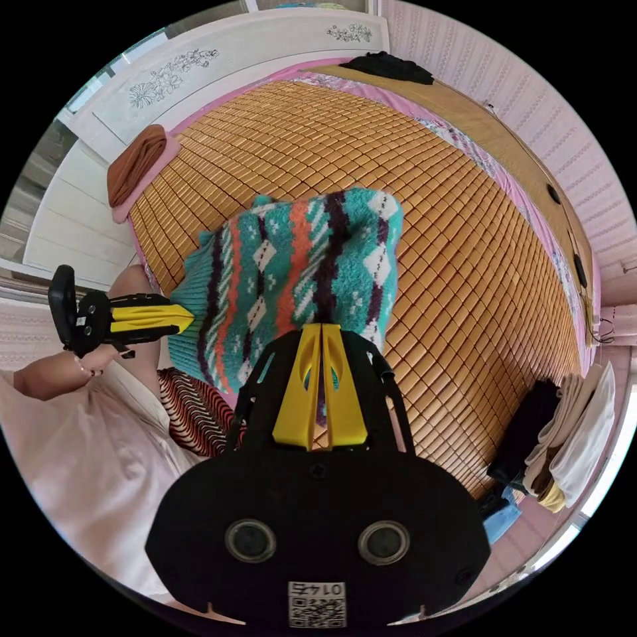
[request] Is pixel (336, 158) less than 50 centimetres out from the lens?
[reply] yes
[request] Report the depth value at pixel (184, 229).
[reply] 29.2 centimetres
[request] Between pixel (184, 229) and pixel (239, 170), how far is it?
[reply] 17.2 centimetres
